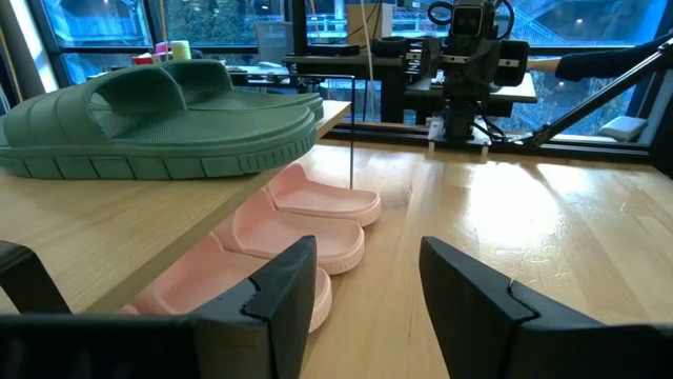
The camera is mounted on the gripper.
the green slide at (134, 138) fingertip range (cm) ... 18
